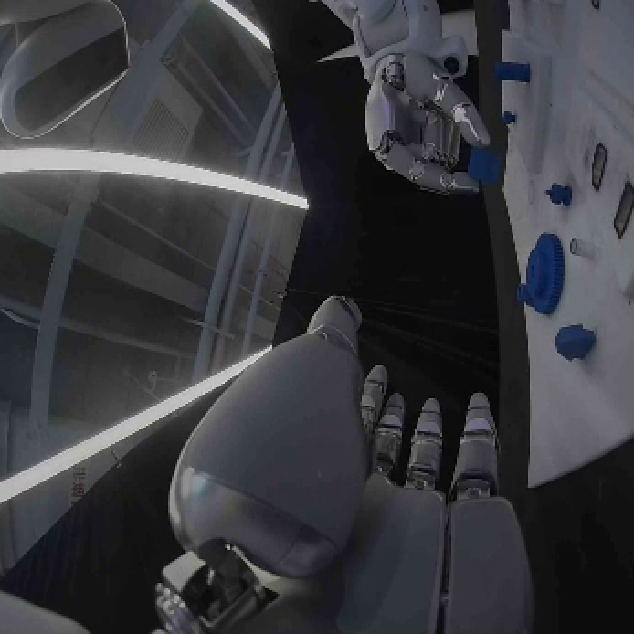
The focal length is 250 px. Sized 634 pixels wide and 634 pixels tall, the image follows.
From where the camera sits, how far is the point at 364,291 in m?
1.189

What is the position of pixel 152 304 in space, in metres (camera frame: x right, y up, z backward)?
(-1.353, 0.087, -1.803)

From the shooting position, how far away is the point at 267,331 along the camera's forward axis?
238.8 cm

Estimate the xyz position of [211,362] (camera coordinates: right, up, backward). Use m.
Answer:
(-0.934, -0.322, -2.081)

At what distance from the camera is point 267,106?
2412 millimetres

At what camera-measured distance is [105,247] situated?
1404 mm

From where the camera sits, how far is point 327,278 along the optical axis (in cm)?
133.6

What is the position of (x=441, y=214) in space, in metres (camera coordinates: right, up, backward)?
(0.627, 0.414, -1.138)

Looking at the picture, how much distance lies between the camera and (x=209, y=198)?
207.7 centimetres

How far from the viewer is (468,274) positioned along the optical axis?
973mm

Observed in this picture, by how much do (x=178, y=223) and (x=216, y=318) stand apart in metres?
0.752

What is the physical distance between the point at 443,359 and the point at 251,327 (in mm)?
1770

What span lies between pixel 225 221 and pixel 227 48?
4.668ft

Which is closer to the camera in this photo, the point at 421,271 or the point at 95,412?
the point at 421,271

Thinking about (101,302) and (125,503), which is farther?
(101,302)

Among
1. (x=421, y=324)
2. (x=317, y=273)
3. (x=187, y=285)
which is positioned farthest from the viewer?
(x=187, y=285)

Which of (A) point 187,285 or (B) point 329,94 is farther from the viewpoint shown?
(A) point 187,285

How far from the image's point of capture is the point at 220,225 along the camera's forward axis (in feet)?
7.260

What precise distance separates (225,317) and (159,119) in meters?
1.462

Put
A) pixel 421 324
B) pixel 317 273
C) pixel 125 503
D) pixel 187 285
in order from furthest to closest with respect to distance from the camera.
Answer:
pixel 187 285 → pixel 317 273 → pixel 421 324 → pixel 125 503

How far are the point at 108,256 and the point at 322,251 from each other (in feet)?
5.097

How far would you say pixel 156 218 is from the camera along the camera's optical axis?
172.1 centimetres

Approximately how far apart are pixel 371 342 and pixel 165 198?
1.858 meters
